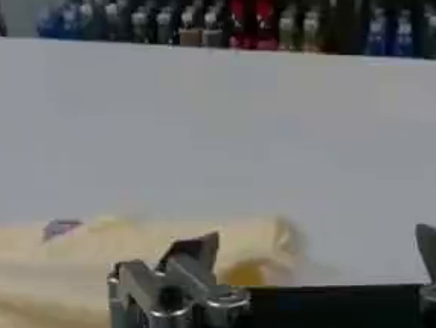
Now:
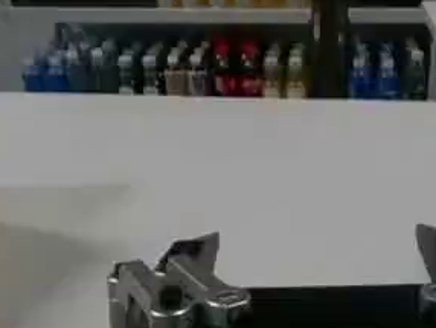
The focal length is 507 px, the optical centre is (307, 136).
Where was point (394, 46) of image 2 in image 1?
[412, 12]
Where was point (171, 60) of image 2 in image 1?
[185, 18]
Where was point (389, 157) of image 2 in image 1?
[407, 114]
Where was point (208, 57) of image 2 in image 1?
[222, 16]
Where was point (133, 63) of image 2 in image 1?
[147, 20]
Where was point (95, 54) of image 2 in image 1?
[109, 9]
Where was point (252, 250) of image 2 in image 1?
[268, 197]
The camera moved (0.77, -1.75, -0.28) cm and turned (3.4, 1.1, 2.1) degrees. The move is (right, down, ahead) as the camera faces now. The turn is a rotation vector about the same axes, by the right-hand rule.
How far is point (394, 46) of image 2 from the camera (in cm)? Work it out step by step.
Same point in image 1: (412, 12)
Lens distortion: small
Corrected for the turn = (412, 12) rotated by (-3.4, -1.1, -2.1) degrees = (397, 40)
Disparity in y = 40 - 46 = -6 px, too small to triangulate
Depth ≈ 152.0 cm
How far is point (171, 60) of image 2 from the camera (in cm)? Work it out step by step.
Same point in image 1: (185, 18)
Lens distortion: small
Corrected for the turn = (185, 18) rotated by (-3.4, -1.1, -2.1) degrees = (172, 53)
Disparity in y = 53 - 60 = -7 px, too small to triangulate
Depth ≈ 145.5 cm
